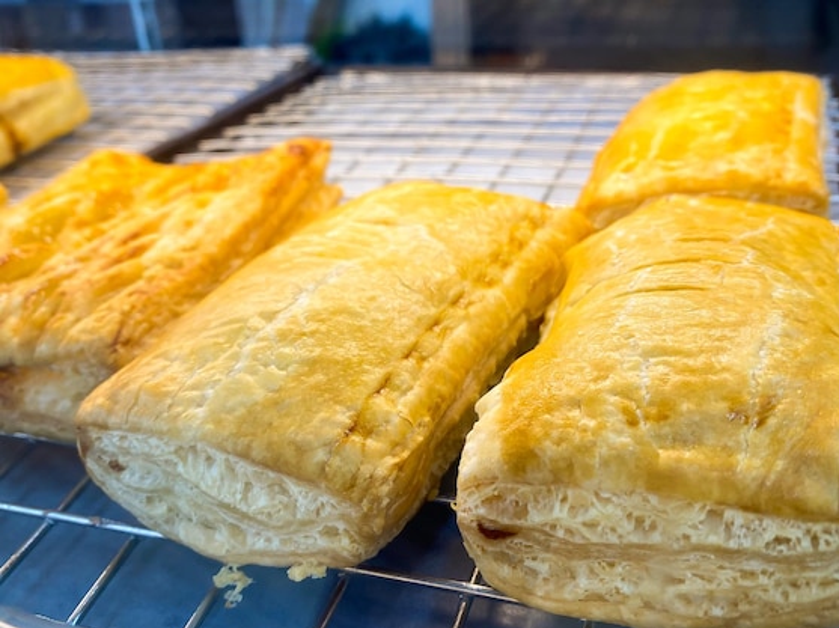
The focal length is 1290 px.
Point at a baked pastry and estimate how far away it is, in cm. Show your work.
Position in the image: (326, 377)
Endpoints: (136, 512), (570, 210)
Size in the image = sqrt((570 - 136)**2 + (512 - 210)**2) = 529 px
True size ~ 11.5 cm
Depth = focal length * true size / size in the image = 1290 * 11.5 / 529 = 28.0 cm
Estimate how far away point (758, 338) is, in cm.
26.3
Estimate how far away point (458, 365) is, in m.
0.291
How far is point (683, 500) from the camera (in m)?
0.241
